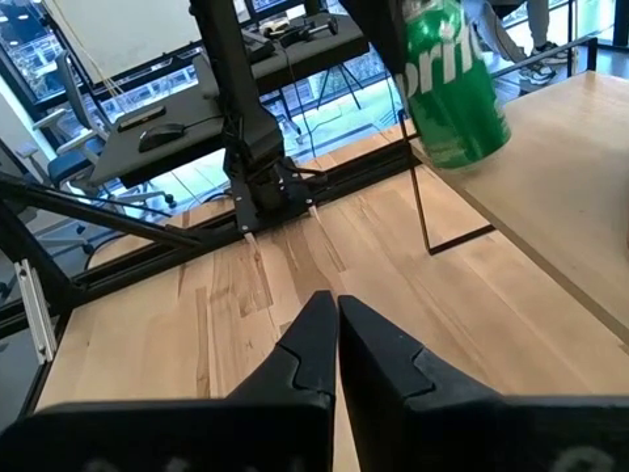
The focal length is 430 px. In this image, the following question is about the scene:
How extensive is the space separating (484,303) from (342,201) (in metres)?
0.30

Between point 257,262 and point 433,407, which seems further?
point 257,262

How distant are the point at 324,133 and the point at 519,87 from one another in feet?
4.36

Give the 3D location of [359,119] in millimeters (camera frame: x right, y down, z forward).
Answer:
(331, -854, 3136)

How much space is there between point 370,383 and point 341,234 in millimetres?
531

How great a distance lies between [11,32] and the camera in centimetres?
289.8

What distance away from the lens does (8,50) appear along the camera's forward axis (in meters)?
2.95

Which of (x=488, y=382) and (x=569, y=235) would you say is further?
(x=488, y=382)

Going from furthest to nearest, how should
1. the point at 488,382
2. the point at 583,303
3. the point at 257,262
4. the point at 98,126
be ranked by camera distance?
the point at 98,126 → the point at 257,262 → the point at 488,382 → the point at 583,303

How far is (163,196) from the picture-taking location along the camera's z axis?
293.2 centimetres

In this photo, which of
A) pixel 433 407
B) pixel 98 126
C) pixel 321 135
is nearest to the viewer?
pixel 433 407

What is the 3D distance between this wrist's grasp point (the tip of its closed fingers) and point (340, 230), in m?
0.50

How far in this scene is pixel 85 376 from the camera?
0.52 meters

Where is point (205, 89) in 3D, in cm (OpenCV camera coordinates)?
(-29.9, -39.9, 114.9)

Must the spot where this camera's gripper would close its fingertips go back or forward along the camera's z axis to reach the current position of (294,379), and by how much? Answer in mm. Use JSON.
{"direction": "back", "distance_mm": 47}

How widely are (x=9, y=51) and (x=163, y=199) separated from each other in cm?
154.0

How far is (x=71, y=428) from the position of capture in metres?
0.03

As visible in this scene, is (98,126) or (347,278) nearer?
(347,278)

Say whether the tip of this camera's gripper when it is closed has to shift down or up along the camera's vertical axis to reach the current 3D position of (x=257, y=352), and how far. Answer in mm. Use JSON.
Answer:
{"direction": "down", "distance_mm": 110}

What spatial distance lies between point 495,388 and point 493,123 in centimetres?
21.4

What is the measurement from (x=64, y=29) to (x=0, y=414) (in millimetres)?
2305

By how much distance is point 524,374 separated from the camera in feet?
1.17

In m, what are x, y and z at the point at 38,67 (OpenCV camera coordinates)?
(-2.024, -1.235, 3.033)

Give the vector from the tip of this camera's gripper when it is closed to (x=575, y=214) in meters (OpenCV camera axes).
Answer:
(0.159, -0.032, 0.164)

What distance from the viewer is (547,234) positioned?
268 mm

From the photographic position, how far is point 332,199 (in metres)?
0.69

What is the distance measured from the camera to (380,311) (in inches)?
18.21
